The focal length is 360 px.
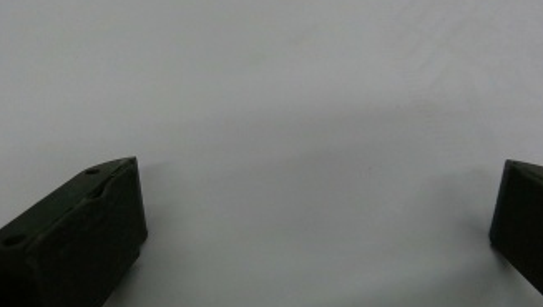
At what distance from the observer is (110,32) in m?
0.145

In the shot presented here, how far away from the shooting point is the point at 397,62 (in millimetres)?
136

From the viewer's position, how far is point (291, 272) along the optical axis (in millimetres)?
108

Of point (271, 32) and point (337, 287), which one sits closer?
point (337, 287)

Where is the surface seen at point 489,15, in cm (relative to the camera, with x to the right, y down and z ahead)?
(9.0, -5.7, 14.5)

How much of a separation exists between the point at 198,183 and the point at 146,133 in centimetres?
2.7

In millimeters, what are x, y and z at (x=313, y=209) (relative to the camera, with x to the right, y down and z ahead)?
(13, 18, 115)

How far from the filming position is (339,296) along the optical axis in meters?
0.105

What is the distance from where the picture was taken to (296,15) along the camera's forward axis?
5.71 inches

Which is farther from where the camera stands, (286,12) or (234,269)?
(286,12)

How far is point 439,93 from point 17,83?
0.516 ft

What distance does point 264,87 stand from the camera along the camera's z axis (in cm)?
13.3

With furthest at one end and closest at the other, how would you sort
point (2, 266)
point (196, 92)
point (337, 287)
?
point (196, 92) > point (337, 287) > point (2, 266)

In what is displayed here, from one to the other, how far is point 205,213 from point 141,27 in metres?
0.082

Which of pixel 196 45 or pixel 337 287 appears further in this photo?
pixel 196 45

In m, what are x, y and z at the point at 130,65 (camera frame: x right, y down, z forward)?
(-0.054, -0.034, 0.139)

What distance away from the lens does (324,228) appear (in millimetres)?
113

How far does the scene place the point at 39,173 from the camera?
0.122 m

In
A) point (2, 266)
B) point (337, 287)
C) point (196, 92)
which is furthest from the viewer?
point (196, 92)

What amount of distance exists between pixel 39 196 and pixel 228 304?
0.072m

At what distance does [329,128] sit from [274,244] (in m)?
0.044

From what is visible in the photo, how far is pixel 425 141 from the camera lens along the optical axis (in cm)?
12.3
